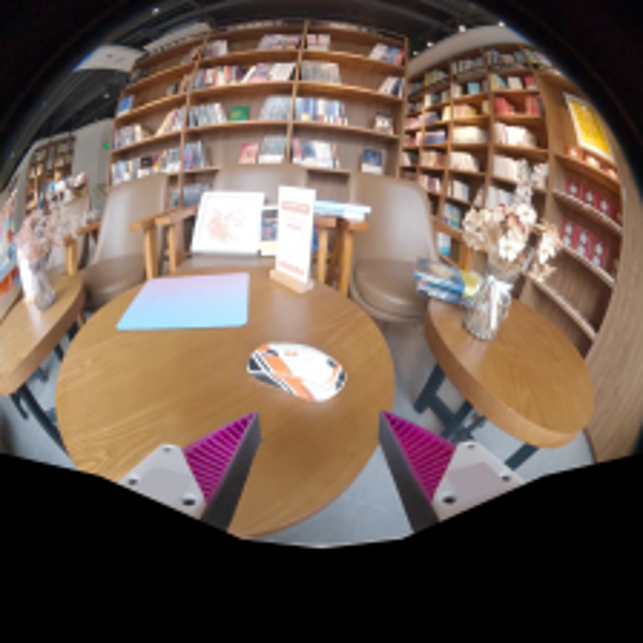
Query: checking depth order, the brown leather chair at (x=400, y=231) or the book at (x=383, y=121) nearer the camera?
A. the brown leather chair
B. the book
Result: A
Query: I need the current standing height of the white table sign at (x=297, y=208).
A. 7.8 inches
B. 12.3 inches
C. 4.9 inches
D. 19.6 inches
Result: A
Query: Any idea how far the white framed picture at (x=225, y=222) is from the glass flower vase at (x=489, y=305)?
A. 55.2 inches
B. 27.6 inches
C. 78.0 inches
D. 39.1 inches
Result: D
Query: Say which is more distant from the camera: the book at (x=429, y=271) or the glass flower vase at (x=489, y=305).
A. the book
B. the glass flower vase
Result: A
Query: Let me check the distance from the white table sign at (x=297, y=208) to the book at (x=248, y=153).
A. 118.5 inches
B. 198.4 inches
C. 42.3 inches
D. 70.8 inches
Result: D
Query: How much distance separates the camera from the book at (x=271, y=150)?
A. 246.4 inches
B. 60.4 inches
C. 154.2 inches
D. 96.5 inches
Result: B
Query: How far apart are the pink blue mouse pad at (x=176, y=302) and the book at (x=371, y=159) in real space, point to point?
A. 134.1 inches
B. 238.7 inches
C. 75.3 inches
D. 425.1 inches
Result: C
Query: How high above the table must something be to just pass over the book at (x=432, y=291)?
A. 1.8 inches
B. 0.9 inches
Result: B
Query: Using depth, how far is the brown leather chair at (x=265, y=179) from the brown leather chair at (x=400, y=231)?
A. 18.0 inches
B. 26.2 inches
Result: B
